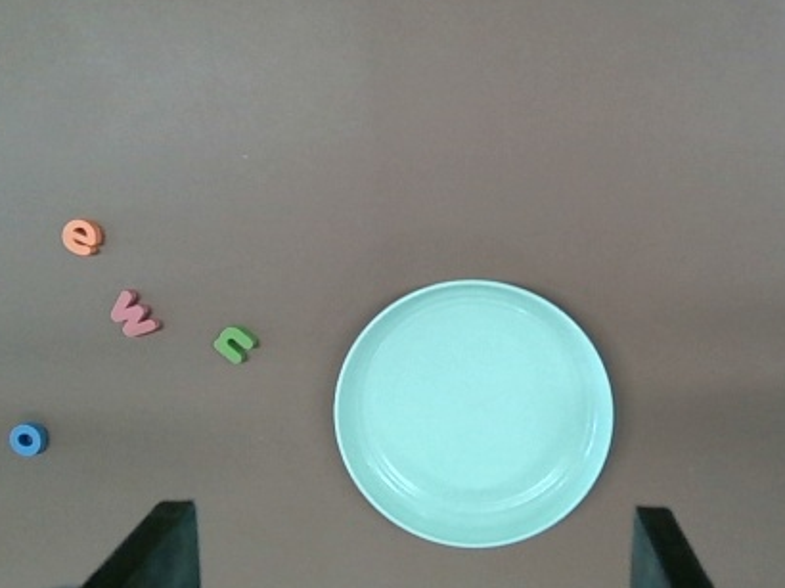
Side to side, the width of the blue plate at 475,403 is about 19.7 cm.
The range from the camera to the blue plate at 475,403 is 54.4 cm.
